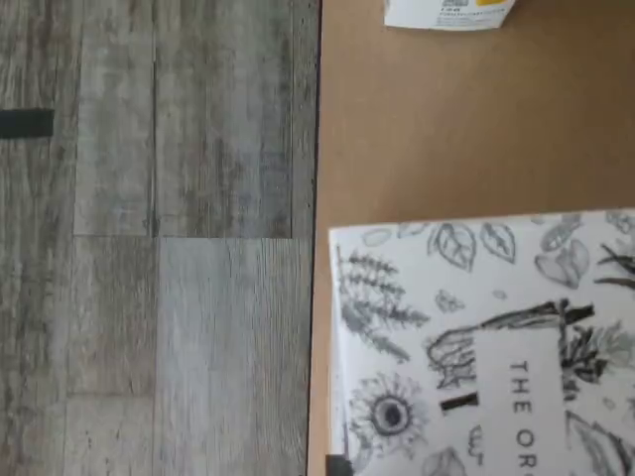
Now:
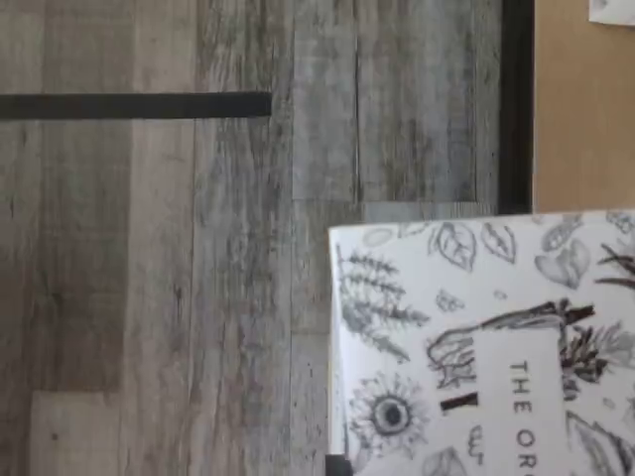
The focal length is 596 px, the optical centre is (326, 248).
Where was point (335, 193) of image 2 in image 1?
[126, 227]
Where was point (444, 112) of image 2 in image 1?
[257, 132]
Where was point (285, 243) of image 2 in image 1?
[63, 287]
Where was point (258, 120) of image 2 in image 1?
[37, 141]
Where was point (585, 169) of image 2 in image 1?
[376, 202]
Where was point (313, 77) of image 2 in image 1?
[102, 91]
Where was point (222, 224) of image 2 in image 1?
out of view
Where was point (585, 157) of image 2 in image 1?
[376, 188]
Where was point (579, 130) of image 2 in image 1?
[370, 156]
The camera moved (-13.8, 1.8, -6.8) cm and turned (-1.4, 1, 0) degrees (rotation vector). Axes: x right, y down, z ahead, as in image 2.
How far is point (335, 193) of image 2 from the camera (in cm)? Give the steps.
In image 1: (126, 227)
Lens distortion: small
Corrected for the turn = (126, 227) rotated by (1.4, -1, 0) degrees = (114, 212)
Parallax in x = 114 - 335 = -221 px
Pixels from centre = 114 - 326 = -212 px
Depth = (focal length * move right - pixels from centre * move ahead) / parallax = (596 * (-13.8) - (-212) * (-6.8)) / (-221) = (-8224.8 - 1441.6) / (-221) = -9666.4 / (-221) = 43.7 cm
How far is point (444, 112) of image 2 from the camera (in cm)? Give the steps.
In image 1: (257, 132)
Lens distortion: small
Corrected for the turn = (257, 132) rotated by (1.4, -1, 0) degrees = (246, 117)
Parallax in x = 246 - 444 = -198 px
Pixels from centre = 246 - 326 = -80 px
Depth = (focal length * move right - pixels from centre * move ahead) / parallax = (596 * (-13.8) - (-80) * (-6.8)) / (-198) = (-8224.8 - 544) / (-198) = -8768.8 / (-198) = 44.3 cm
